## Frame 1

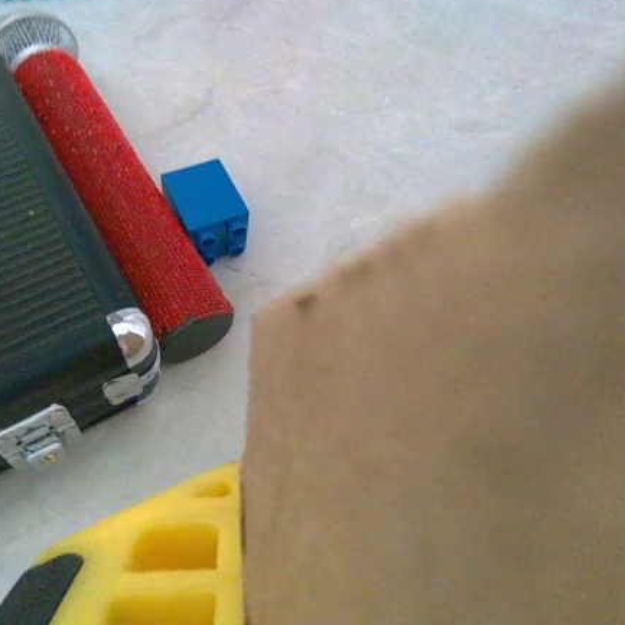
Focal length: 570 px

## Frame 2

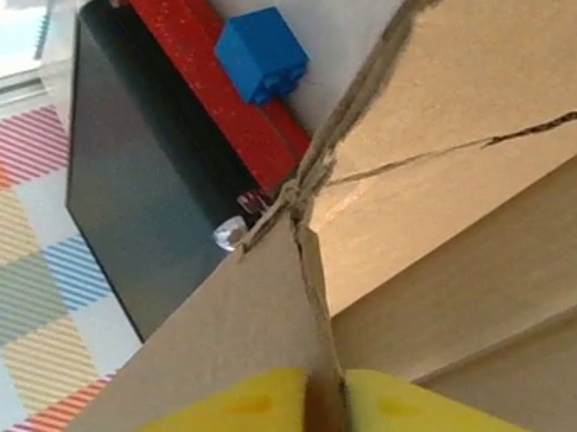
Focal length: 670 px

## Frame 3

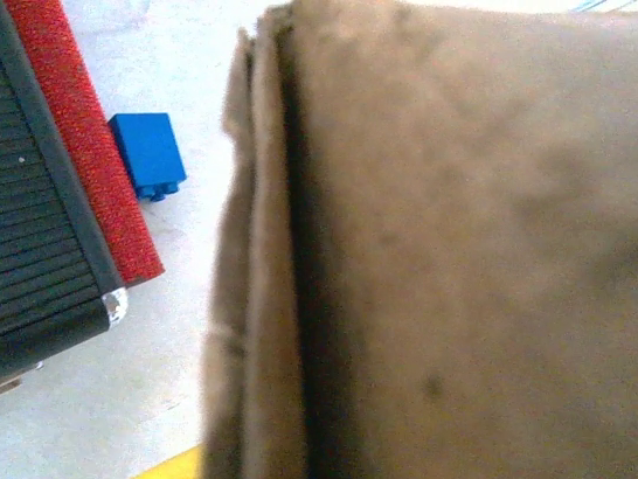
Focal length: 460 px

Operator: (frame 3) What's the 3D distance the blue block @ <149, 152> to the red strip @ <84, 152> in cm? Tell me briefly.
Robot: ~3.9 cm
